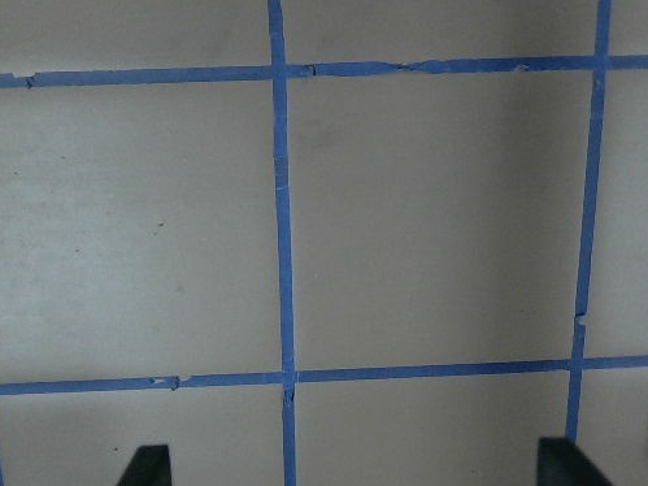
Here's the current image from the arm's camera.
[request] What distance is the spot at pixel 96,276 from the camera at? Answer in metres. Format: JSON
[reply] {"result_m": 0.464}
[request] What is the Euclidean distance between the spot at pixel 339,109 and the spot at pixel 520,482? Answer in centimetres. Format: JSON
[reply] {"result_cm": 35.4}
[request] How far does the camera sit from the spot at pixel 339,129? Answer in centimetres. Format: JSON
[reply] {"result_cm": 45.1}
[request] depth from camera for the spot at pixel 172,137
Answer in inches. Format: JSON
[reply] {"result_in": 17.5}
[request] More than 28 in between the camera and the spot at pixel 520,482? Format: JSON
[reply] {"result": false}
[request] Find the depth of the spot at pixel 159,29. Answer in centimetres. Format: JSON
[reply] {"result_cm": 42.6}
